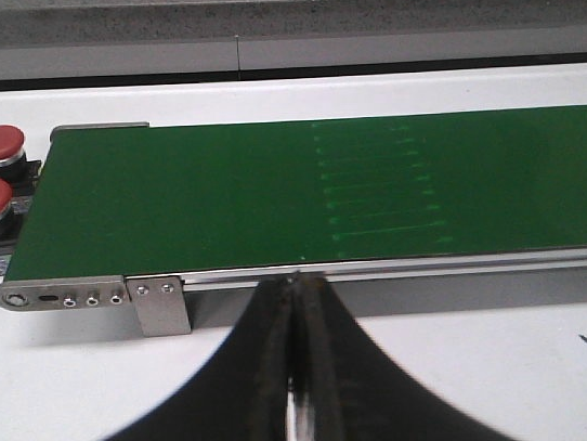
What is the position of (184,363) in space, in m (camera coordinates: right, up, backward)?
(-0.076, -0.099, -0.375)

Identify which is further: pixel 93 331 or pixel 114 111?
pixel 114 111

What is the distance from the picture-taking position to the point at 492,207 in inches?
15.01

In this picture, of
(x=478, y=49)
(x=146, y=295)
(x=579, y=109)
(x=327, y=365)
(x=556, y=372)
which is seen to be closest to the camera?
(x=327, y=365)

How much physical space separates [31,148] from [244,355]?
19.94 inches

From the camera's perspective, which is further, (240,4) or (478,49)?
(478,49)

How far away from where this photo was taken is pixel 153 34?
0.545 meters

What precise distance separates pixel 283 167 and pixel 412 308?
0.476ft

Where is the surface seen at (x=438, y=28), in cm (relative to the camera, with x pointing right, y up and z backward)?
(15.9, 21.1, -57.7)

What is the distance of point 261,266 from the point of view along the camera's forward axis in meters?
0.345

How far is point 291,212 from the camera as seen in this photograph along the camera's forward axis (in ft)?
1.234

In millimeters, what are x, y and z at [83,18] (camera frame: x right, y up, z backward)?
(-210, 202, -524)

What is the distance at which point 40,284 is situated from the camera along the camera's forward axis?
0.331 meters

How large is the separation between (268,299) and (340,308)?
14mm

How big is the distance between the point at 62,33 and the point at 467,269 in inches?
17.82

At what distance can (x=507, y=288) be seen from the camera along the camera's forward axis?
421 millimetres

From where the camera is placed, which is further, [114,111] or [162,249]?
[114,111]

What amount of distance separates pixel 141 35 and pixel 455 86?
1.134ft

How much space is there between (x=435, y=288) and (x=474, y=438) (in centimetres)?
36.9

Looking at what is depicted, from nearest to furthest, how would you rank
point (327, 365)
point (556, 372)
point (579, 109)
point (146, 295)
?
point (327, 365)
point (146, 295)
point (556, 372)
point (579, 109)

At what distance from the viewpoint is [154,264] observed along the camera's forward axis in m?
0.344

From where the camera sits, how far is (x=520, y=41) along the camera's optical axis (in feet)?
1.972

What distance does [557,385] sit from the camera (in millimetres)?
369
